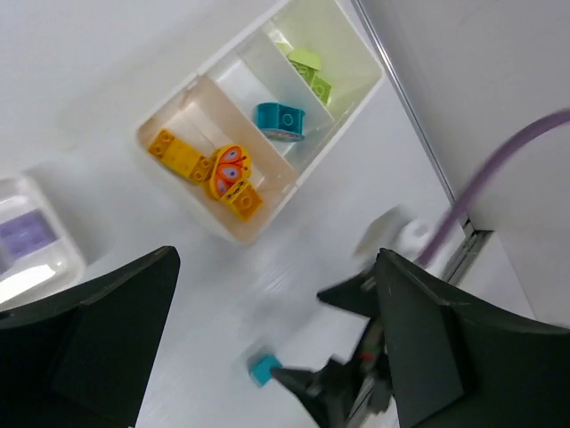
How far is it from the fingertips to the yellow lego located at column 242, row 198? ~219 millimeters.
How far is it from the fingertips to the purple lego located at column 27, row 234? ~256 millimeters.
